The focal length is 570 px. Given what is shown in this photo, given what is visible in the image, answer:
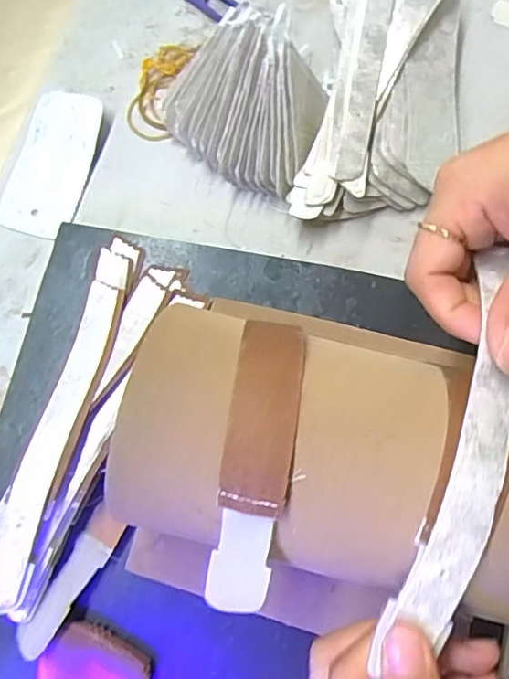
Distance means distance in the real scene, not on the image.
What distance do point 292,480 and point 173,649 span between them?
0.17 m

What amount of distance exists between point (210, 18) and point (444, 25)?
0.17m

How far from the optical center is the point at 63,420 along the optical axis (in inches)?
11.77

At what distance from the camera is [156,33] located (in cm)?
41.9

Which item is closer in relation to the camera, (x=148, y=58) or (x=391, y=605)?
(x=391, y=605)

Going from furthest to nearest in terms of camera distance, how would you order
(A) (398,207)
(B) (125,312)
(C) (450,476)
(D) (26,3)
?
1. (D) (26,3)
2. (A) (398,207)
3. (B) (125,312)
4. (C) (450,476)

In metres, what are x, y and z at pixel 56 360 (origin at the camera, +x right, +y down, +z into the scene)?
(-0.121, 0.013, 0.347)

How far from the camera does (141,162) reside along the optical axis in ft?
1.31

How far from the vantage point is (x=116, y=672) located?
30.2 cm

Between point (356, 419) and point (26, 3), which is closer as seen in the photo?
point (356, 419)

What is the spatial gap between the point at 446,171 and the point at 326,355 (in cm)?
8.5

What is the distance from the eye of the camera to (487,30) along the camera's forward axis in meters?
0.41

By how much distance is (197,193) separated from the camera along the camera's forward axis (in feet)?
1.28

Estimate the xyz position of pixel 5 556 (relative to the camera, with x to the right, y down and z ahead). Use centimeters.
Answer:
(-12.6, 10.9, 28.7)

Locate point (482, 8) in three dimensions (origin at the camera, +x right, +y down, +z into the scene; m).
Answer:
(0.167, -0.242, 0.415)

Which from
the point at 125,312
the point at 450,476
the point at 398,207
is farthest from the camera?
the point at 398,207

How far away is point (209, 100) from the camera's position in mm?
366

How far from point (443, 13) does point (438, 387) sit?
29.2cm

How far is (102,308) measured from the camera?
1.101ft

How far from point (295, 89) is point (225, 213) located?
9.1 cm

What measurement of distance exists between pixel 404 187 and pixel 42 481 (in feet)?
0.92

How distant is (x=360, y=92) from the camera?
1.183ft

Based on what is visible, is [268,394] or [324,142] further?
[324,142]
